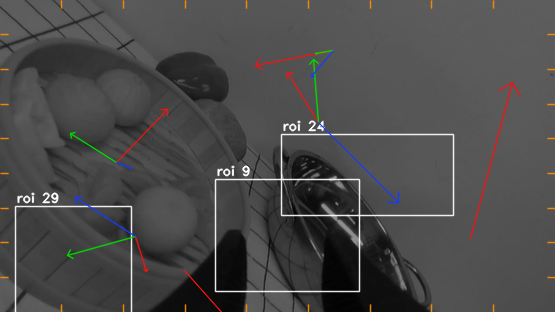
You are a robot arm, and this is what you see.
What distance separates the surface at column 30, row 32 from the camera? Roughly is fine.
The surface at column 30, row 32 has a depth from the camera of 37cm.
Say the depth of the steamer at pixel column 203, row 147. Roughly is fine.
The distance from the camera to the steamer at pixel column 203, row 147 is 41cm.
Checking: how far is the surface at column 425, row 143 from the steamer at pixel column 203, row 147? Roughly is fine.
Between the surface at column 425, row 143 and the steamer at pixel column 203, row 147, the distance is 37cm.
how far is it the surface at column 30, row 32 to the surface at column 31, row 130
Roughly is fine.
distance from the surface at column 30, row 32 to the surface at column 31, row 130 is roughly 20cm
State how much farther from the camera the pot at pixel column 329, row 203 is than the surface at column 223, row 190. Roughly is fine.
With the surface at column 223, row 190 set to zero depth, the pot at pixel column 329, row 203 sits at 22cm.
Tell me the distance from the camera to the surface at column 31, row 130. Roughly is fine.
Relative to the camera, the surface at column 31, row 130 sits at a depth of 23cm.
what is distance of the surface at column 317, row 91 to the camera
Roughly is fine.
From the lens, the surface at column 317, row 91 is about 57cm away.
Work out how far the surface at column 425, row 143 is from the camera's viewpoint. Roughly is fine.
The image puts the surface at column 425, row 143 at a depth of 61cm.
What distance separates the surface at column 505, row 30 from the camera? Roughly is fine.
The range from the camera to the surface at column 505, row 30 is 52cm.
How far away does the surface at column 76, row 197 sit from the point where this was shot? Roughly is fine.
The distance between the lens and the surface at column 76, row 197 is 27cm.
